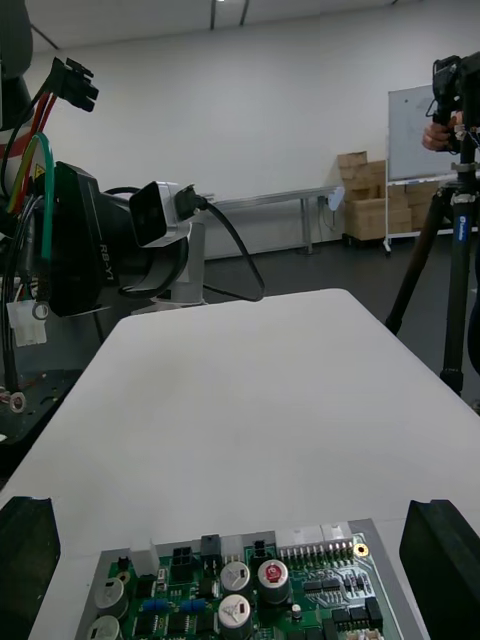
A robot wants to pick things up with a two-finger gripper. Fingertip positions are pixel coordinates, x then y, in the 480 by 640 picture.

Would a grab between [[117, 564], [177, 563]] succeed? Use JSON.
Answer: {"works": true}

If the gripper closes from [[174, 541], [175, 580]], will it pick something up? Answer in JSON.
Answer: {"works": false, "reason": "slips"}

